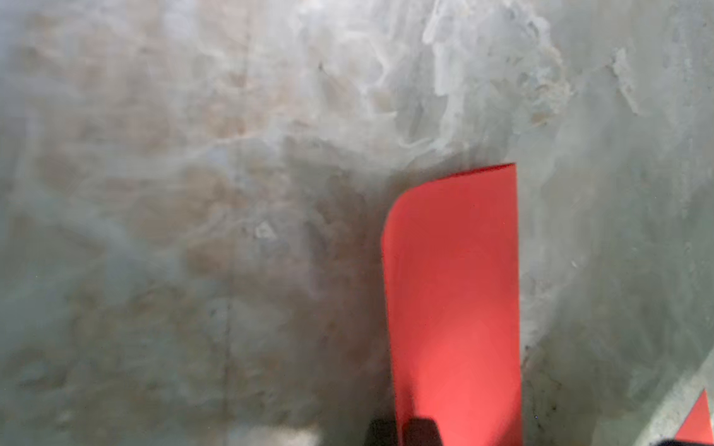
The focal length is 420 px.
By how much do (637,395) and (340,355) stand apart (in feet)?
0.45

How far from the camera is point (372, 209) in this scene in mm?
91

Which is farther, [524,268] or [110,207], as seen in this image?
[524,268]

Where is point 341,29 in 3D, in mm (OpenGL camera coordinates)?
(-3, 35, -81)

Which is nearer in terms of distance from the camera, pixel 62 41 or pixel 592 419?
pixel 62 41

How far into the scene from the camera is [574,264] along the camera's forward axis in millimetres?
126

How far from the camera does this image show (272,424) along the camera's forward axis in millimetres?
89

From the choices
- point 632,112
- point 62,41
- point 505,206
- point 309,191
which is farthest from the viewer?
point 632,112

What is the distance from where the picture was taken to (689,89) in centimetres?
14.2

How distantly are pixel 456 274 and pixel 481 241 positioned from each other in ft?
0.03

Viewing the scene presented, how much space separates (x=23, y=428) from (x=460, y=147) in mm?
92

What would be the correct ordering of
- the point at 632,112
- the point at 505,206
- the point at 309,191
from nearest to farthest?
the point at 309,191 < the point at 505,206 < the point at 632,112

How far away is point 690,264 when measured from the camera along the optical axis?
16.3 cm

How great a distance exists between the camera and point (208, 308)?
8.0 cm

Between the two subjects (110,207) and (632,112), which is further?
(632,112)

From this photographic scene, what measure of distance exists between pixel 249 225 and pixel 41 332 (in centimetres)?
3.3

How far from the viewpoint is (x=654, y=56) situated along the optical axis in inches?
5.10

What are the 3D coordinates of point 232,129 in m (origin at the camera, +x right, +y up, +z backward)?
(-0.021, 0.016, -0.076)

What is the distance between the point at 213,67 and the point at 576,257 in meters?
0.11

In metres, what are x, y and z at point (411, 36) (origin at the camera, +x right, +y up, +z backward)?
(0.012, 0.037, -0.088)

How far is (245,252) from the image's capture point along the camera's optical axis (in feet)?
0.27

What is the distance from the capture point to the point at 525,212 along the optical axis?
4.43 inches

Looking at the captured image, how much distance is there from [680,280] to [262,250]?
0.17m
